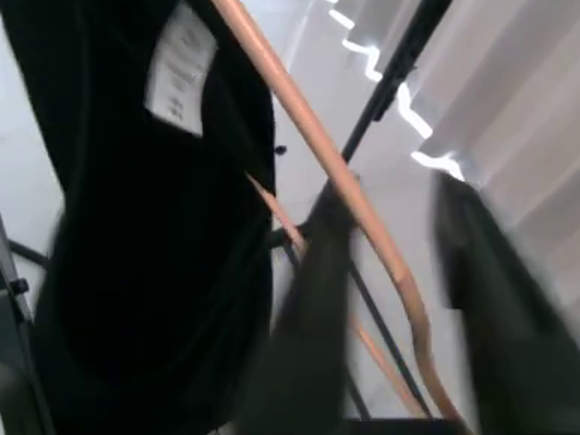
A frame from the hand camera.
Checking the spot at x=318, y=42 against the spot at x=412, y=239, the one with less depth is the spot at x=412, y=239.
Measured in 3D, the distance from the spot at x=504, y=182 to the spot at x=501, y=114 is 0.7 ft.
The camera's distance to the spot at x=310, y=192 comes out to 4.5 ft.
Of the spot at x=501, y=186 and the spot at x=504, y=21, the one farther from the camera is the spot at x=501, y=186.
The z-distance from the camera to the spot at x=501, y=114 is 4.3 ft.
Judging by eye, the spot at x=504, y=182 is 4.5 ft from the camera.
